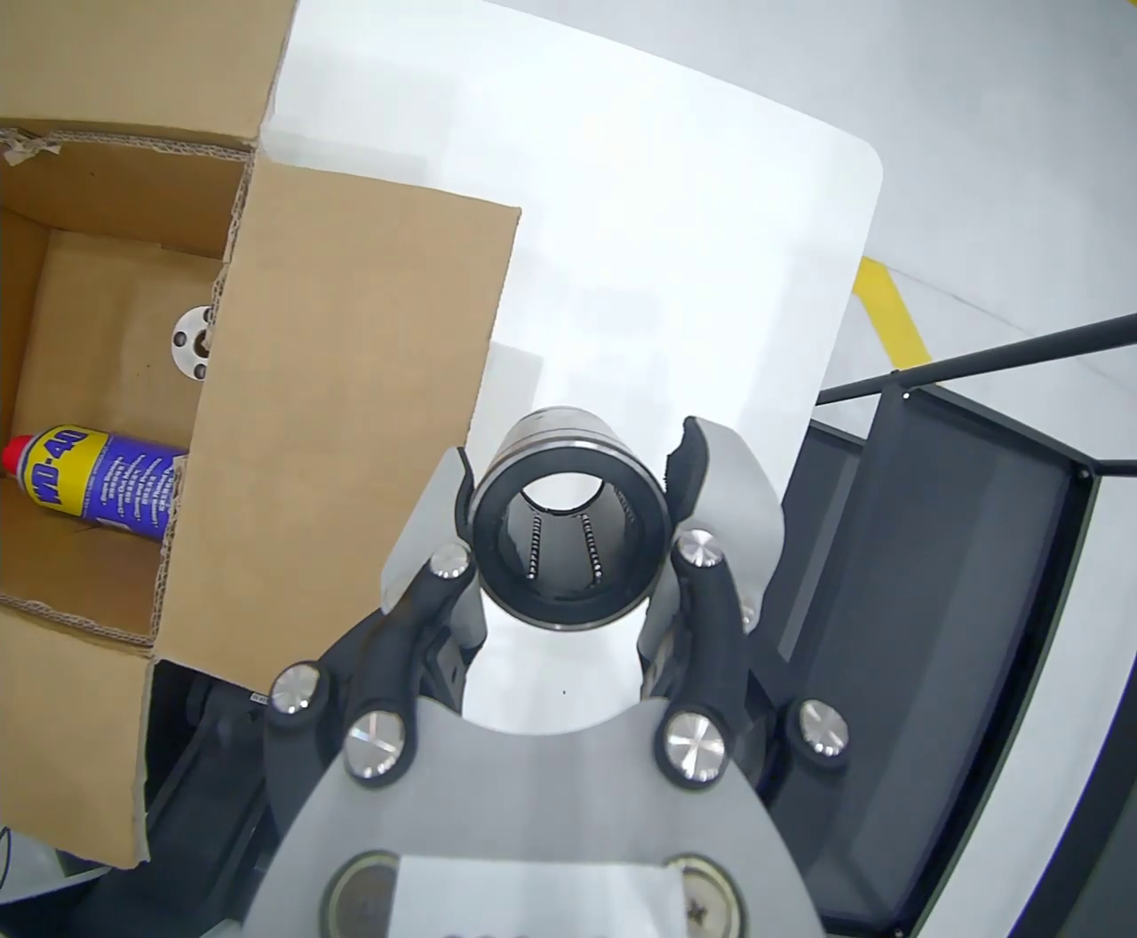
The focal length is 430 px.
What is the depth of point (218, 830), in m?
0.58
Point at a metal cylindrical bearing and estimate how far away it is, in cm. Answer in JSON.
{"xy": [570, 524], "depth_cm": 15.0}
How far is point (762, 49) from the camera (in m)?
0.99
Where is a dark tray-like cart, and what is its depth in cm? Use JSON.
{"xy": [943, 570], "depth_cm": 56.5}
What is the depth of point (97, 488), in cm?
27.1
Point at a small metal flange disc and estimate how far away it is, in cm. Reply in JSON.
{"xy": [189, 342], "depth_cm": 30.8}
